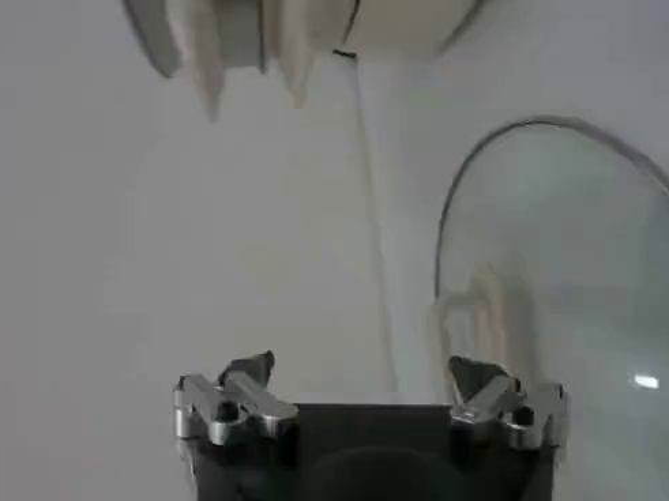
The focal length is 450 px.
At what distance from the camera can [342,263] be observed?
630mm

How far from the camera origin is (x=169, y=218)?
59.0 centimetres

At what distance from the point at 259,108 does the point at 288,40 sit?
1.172ft

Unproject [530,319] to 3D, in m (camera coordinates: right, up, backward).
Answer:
(0.133, -0.047, -0.302)

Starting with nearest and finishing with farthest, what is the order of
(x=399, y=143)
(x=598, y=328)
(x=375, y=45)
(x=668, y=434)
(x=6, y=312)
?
(x=668, y=434) → (x=598, y=328) → (x=375, y=45) → (x=399, y=143) → (x=6, y=312)

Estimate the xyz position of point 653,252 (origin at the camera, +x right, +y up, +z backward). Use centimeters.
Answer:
(14.5, -0.1, -20.1)

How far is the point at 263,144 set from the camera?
0.610 meters

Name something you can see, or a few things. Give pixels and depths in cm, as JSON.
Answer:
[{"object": "cream handle", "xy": [478, 317], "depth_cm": 28.9}, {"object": "cover", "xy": [616, 313], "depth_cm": 22.8}]

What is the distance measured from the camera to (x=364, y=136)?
24.13 inches

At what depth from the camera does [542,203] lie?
26.9 cm

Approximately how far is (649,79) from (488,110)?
0.126m

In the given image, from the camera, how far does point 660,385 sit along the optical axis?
0.209m

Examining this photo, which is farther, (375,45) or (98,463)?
(98,463)

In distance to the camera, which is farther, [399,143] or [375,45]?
[399,143]

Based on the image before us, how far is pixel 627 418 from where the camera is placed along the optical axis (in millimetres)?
232

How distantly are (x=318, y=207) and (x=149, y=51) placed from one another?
0.370 m

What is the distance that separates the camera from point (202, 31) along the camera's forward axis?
0.768ft

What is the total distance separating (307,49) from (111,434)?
0.548m
